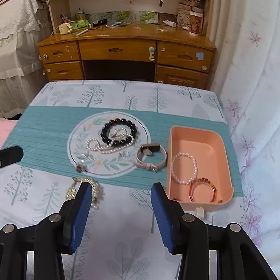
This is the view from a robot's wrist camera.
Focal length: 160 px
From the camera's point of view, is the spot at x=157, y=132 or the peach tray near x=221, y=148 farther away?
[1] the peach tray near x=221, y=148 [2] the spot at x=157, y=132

[2] the spot at x=157, y=132

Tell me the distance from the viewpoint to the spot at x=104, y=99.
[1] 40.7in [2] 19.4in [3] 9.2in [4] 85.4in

[2] 19.4in

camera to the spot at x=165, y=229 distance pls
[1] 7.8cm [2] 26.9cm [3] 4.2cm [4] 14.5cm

[1] 7.8cm

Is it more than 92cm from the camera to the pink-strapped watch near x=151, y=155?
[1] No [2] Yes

[1] No

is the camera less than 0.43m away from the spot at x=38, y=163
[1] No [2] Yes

[2] Yes

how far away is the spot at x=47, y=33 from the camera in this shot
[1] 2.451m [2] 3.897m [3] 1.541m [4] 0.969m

[4] 0.969m

